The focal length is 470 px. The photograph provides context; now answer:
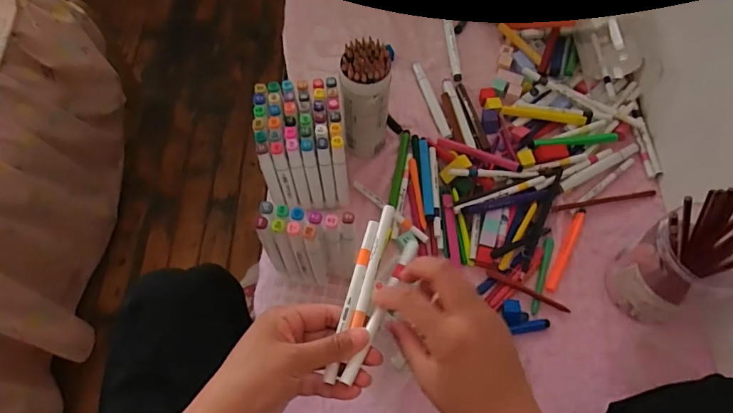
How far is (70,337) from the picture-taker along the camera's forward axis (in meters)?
0.999

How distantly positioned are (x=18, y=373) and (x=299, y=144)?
766 millimetres

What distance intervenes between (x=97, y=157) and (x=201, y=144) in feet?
1.005

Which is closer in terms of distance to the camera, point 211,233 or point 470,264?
point 470,264

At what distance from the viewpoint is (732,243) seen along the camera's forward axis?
506mm

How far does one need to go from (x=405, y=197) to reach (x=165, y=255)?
2.660 feet

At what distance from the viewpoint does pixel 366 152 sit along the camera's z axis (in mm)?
695

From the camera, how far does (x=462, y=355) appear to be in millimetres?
325

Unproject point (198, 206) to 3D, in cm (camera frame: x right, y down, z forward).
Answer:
(-45.4, -0.1, 127.7)

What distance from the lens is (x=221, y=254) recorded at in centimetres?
122.2

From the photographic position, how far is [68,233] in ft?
3.449

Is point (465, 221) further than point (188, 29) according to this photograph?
No

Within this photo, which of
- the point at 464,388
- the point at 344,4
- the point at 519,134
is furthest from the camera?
the point at 344,4

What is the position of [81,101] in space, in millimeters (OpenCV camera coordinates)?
(-641, -236, 1060)

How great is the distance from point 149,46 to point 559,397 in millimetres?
1547

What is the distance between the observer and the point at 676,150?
2.172 feet

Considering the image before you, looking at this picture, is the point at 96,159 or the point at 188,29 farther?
the point at 188,29

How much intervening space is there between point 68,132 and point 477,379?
3.500 feet

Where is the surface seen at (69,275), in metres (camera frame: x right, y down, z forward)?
(-0.679, 0.157, 1.076)

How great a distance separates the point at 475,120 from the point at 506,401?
1.629 feet

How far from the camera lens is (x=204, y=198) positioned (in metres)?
1.284

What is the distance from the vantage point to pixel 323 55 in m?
0.821

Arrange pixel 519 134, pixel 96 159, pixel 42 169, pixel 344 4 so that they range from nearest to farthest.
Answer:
pixel 519 134 < pixel 344 4 < pixel 42 169 < pixel 96 159
